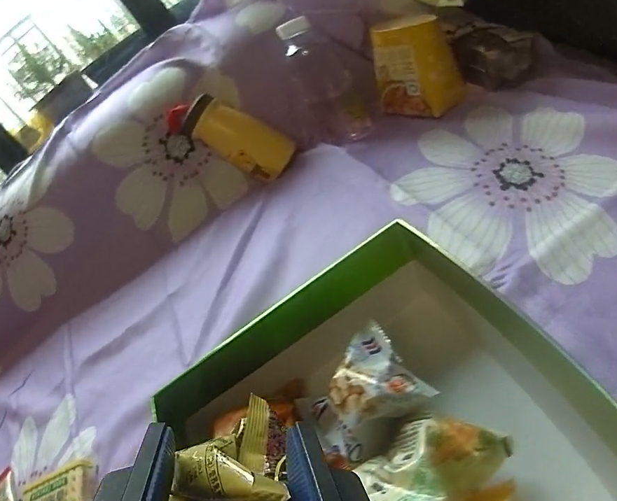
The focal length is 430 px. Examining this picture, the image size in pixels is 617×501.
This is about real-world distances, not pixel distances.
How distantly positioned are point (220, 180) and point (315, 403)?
396 mm

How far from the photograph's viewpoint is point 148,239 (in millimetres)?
583

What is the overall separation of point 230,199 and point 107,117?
0.747ft

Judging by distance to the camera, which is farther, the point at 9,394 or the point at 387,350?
the point at 9,394

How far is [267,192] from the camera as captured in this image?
52.7 cm

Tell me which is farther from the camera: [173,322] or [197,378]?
[173,322]

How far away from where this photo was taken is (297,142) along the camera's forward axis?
21.90 inches

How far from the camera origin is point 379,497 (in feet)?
0.588

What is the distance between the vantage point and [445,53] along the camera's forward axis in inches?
18.78

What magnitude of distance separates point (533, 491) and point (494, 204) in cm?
24.3

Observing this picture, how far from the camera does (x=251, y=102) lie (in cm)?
54.9

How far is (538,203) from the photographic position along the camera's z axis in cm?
33.8

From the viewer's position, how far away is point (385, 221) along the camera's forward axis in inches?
15.50

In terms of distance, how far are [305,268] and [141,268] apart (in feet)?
0.895

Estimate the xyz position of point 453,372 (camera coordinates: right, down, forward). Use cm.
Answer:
(9.6, 7.4, 26.1)

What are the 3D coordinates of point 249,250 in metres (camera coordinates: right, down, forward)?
(-0.062, 0.000, 0.454)

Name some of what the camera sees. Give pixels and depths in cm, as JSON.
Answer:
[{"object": "box", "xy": [303, 300], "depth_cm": 27.7}]

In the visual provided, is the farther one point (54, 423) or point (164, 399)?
point (54, 423)
